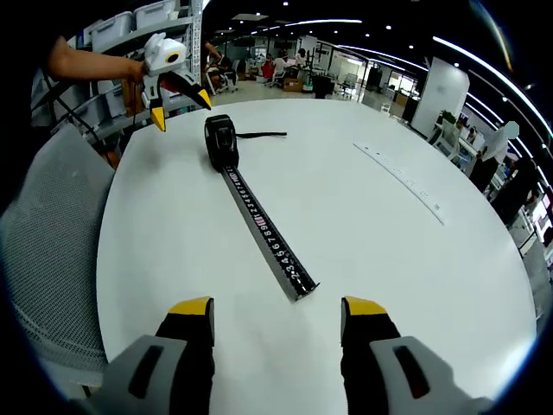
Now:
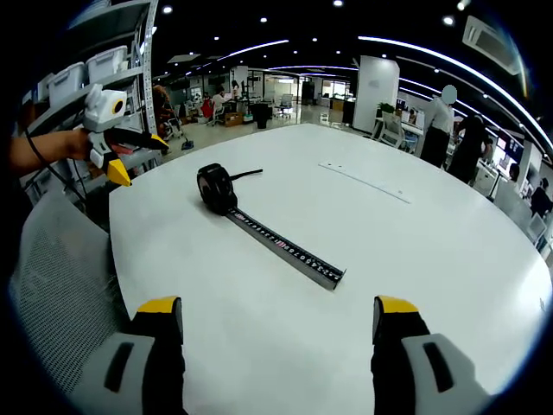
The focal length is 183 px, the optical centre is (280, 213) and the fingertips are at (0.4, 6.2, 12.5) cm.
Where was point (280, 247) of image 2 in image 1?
[256, 225]
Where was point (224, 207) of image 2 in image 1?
[220, 163]
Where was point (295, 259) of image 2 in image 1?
[265, 246]
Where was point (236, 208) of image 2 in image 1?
[235, 167]
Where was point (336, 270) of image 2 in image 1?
[308, 278]
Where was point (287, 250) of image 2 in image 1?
[262, 231]
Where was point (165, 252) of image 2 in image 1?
[150, 197]
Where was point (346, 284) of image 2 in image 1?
[314, 300]
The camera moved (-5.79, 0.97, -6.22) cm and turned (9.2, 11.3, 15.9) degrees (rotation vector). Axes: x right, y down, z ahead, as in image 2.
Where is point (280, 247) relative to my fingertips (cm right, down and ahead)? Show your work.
Same point in image 1: (256, 225)
Lens distortion: small
Corrected for the turn = (256, 225) rotated by (-9.2, -11.3, -15.9) degrees = (226, 268)
Parallax in x = 226 - 280 = -54 px
Pixels from centre = 226 - 280 = -54 px
Depth = (focal length * move right - pixels from centre * move ahead) / parallax = (183 * (-5.79) - (-54) * (-6.22)) / (-54) = (-1059.57 - 335.88) / (-54) = -1395.45 / (-54) = 25.8 cm
Right of the camera: about 0.0 cm
Down from the camera: about 5.0 cm
Offset = (right, down, depth) - fingertips = (0.0, 5.0, 25.8) - (0.4, 6.2, 12.5) = (-0.4, -1.2, 13.3) cm
Between the fingers? no
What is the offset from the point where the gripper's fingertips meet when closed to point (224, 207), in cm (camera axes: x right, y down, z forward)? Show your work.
Same point in image 1: (220, 163)
Lens distortion: small
Corrected for the turn = (220, 163) rotated by (-9.2, -11.3, -15.9) degrees = (171, 215)
Parallax in x = 171 - 224 = -53 px
Pixels from centre = 171 - 280 = -109 px
Depth = (focal length * move right - pixels from centre * move ahead) / parallax = (183 * (-5.79) - (-109) * (-6.22)) / (-53) = (-1059.57 - 677.98) / (-53) = -1737.55 / (-53) = 32.8 cm
Right of the camera: about -10.4 cm
Down from the camera: about -0.9 cm
Offset = (right, down, depth) - fingertips = (-10.4, -0.9, 32.8) - (0.4, 6.2, 12.5) = (-10.8, -7.1, 20.3) cm
Between the fingers? no
